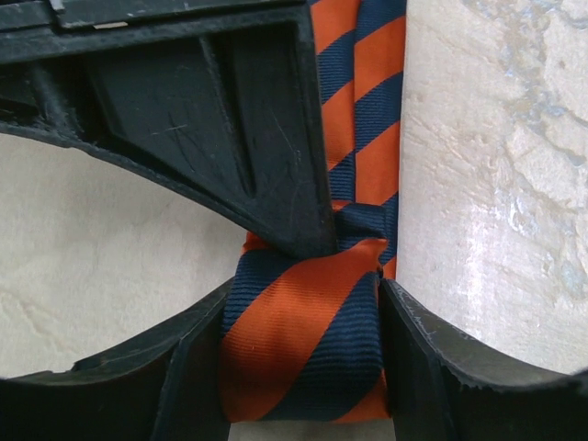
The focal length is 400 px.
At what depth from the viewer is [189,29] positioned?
0.082m

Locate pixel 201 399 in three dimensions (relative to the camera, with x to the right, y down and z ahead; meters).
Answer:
(-0.022, 0.044, 0.099)

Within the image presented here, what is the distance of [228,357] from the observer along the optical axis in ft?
0.370

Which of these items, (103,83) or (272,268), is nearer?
(103,83)

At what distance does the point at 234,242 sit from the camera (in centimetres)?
16.2

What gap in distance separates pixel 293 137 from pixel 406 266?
0.081 meters

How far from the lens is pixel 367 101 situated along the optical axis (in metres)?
0.170

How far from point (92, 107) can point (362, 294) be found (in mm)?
85

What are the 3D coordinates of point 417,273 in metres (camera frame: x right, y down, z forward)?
(0.049, 0.021, 0.154)

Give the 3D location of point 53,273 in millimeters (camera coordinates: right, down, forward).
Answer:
(-93, 21, 163)

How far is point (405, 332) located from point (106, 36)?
95 millimetres

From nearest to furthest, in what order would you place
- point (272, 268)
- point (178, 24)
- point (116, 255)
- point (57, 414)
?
1. point (57, 414)
2. point (178, 24)
3. point (272, 268)
4. point (116, 255)

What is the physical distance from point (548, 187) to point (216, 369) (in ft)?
0.496

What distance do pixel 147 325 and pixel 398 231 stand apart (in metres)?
0.104

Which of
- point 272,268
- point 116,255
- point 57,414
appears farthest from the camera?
point 116,255

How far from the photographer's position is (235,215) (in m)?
0.117

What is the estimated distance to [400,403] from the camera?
11.1 cm

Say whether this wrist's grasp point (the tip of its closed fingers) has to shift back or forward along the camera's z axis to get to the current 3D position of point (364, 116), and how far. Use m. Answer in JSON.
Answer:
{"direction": "forward", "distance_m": 0.020}

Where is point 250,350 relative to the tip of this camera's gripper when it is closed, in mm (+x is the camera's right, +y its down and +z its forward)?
(-20, 11, -37)

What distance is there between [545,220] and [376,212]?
0.246ft

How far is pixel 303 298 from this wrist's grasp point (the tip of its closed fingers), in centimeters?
3.4

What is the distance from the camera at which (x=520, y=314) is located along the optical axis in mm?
147

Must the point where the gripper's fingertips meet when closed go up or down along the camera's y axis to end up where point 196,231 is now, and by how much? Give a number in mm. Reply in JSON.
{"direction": "up", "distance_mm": 20}

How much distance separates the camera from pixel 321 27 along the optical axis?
18.2cm

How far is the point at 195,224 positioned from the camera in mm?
165

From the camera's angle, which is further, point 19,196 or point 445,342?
point 19,196

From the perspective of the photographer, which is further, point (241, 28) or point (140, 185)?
point (140, 185)
